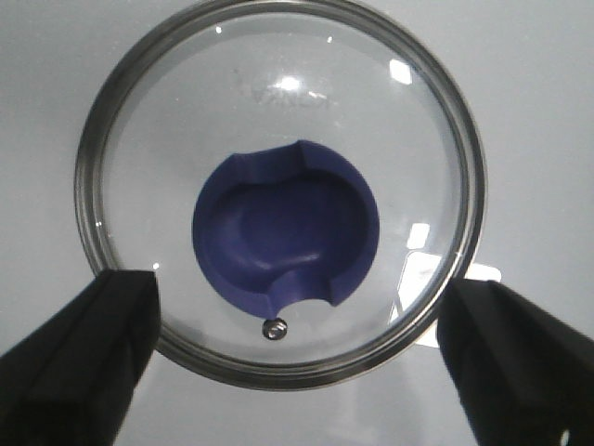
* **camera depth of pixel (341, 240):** 15 cm.
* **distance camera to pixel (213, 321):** 21 cm.
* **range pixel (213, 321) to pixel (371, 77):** 13 cm.
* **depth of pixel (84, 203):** 20 cm.
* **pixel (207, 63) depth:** 19 cm.
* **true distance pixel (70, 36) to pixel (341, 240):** 14 cm.
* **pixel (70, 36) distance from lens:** 19 cm.
